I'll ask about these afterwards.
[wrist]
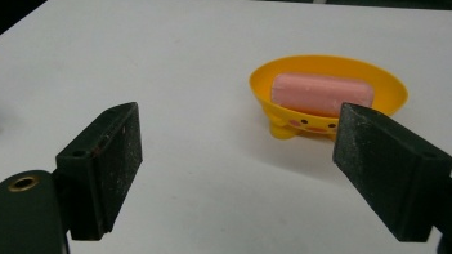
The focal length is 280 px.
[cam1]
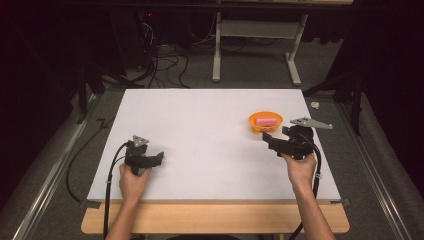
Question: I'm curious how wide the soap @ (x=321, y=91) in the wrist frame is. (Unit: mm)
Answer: 30 mm.

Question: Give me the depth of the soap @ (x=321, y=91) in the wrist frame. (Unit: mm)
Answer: 216 mm.

